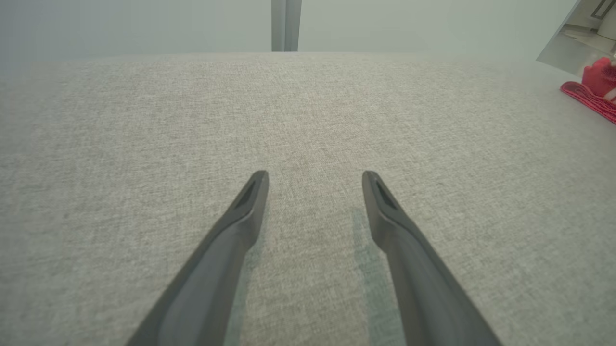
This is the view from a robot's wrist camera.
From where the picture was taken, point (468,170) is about 14.2 centimetres away.
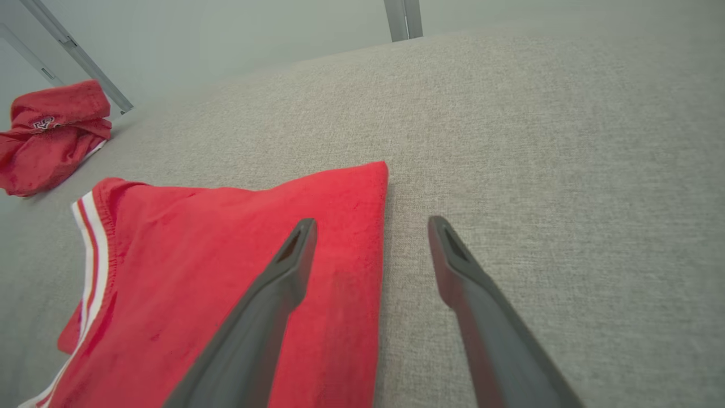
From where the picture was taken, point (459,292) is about 7.9 centimetres away.
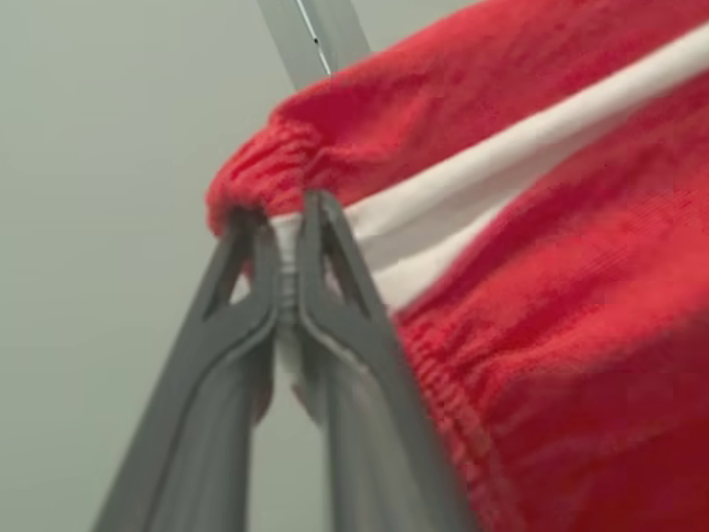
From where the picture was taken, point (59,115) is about 45.4 centimetres away.
